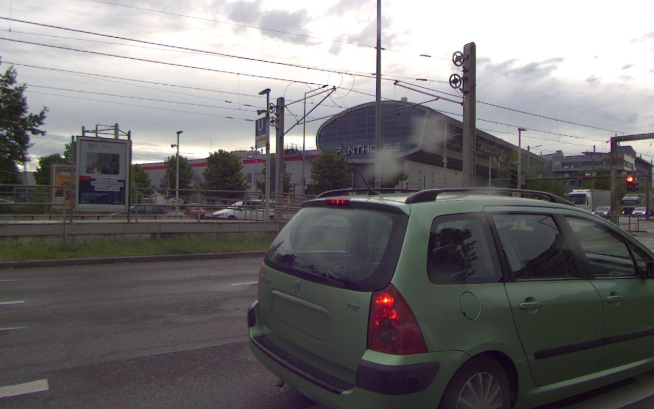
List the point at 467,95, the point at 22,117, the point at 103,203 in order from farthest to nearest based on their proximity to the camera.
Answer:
the point at 22,117 → the point at 467,95 → the point at 103,203

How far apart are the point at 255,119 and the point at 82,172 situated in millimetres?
5627

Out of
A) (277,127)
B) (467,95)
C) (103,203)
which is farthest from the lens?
(277,127)

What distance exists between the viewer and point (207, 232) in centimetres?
1366

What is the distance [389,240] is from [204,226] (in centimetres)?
1138

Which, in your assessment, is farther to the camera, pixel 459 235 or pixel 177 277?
pixel 177 277

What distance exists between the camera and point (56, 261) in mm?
9366

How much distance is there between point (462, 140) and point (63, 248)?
1461 cm

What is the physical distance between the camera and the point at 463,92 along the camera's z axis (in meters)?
19.3

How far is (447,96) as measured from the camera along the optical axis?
20.0 meters

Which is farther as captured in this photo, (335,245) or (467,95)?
(467,95)

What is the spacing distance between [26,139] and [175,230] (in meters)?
23.7

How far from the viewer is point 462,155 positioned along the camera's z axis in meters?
19.1

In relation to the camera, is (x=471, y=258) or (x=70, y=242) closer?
(x=471, y=258)

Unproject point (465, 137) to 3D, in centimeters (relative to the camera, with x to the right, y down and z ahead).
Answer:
(536, -250, 1909)

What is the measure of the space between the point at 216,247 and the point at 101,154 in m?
3.95

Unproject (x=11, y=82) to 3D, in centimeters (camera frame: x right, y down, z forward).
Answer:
(-2107, -781, 3074)

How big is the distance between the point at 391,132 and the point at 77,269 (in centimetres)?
7285

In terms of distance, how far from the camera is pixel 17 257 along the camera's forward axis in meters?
9.09

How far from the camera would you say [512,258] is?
3530mm

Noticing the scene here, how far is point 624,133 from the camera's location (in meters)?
28.5

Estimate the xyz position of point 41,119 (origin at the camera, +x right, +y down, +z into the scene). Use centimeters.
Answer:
(-1946, -557, 3166)

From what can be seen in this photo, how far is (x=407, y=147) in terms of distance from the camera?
253 ft
